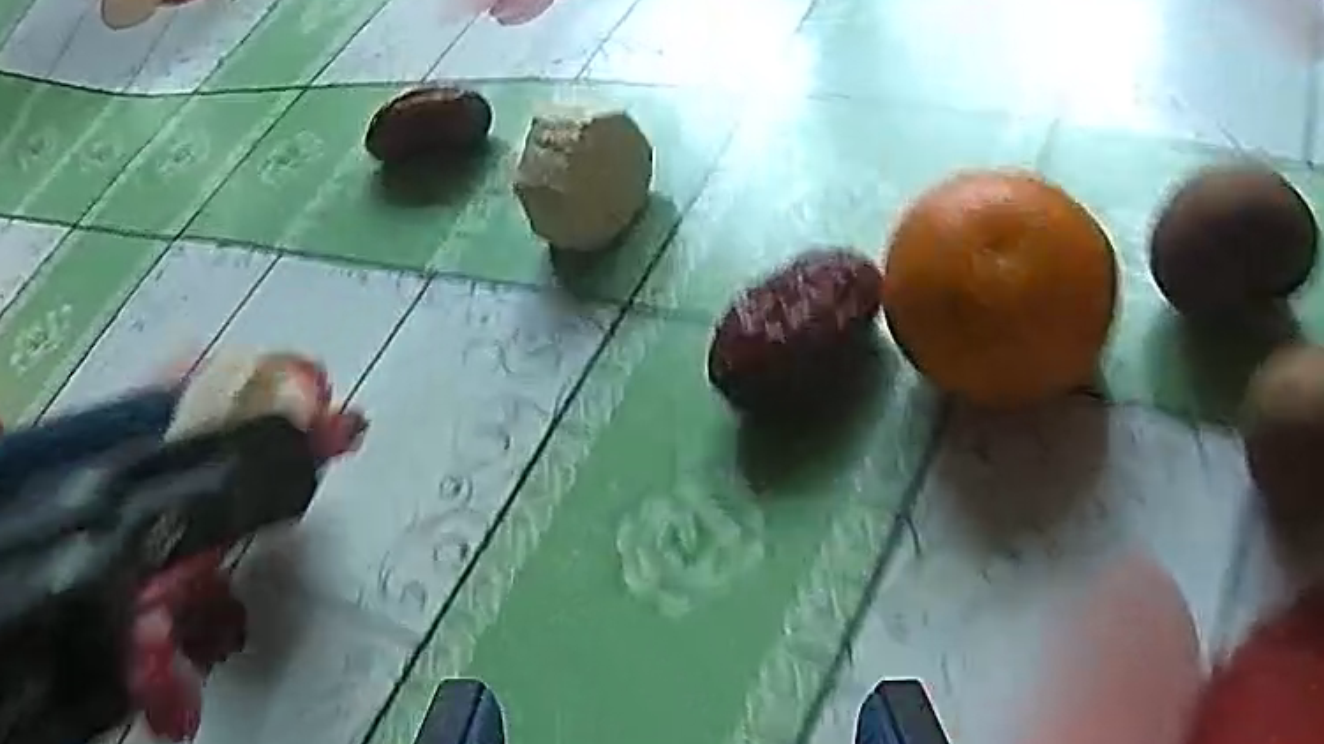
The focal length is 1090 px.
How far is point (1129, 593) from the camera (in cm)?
13.2
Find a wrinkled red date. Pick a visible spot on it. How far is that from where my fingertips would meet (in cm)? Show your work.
Where the fingertips would meet: pixel (672, 739), depth ~ 12.9 cm
Wrinkled red date: pixel (794, 328), depth ~ 15.6 cm
Ahead = object depth - fingertip depth = 15.6 - 12.9 = 2.7 cm
Right of the fingertips ~ 1.8 cm
Down from the fingertips ~ -5.3 cm
Distance = sqrt(ahead**2 + right**2 + down**2) = sqrt(2.7**2 + 1.8**2 + (-5.3)**2) = 6.2 cm
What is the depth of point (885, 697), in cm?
11.3
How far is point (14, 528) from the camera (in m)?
0.110
